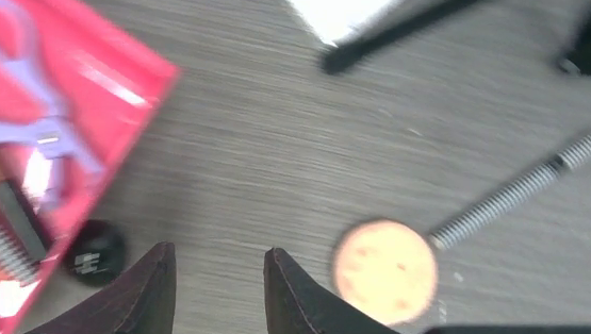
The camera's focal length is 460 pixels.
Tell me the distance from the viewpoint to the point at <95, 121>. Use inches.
7.9 in.

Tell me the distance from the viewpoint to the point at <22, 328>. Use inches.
9.0 in.

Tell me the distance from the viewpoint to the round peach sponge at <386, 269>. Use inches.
10.7 in.

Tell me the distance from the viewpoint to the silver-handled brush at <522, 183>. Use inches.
12.0 in.

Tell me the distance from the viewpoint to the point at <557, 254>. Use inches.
11.9 in.

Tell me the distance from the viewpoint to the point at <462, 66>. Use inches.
12.2 in.

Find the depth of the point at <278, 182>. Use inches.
10.8 in.

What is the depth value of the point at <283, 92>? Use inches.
11.1 in.

